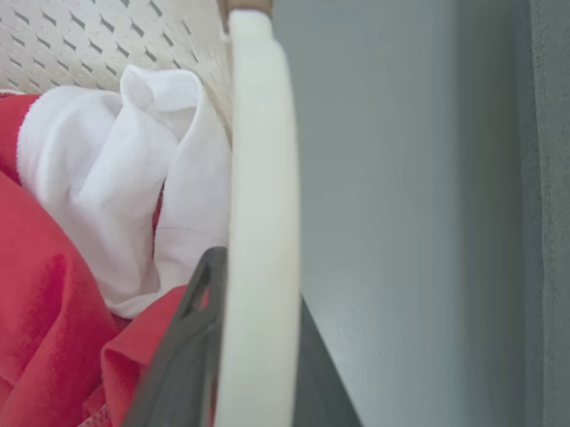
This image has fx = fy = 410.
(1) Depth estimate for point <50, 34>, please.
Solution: 5.8 in, roughly.
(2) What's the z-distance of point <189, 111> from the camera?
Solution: I'd say 6.2 in.
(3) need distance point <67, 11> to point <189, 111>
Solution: That's roughly 2.0 in.
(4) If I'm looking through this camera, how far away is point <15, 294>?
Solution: Point <15, 294> sits about 5.1 in away.
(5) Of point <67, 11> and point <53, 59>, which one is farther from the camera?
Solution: The farther one is point <53, 59>.
